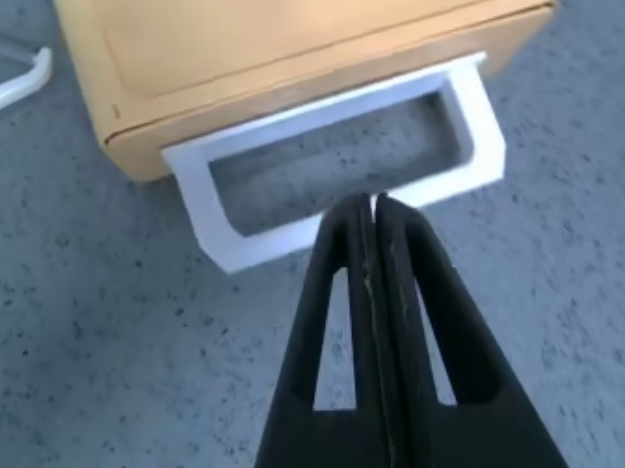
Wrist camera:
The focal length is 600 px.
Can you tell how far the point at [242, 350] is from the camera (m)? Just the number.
0.290
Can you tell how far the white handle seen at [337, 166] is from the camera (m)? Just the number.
0.308
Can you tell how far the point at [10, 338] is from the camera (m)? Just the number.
0.281
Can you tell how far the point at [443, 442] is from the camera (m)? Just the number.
0.076
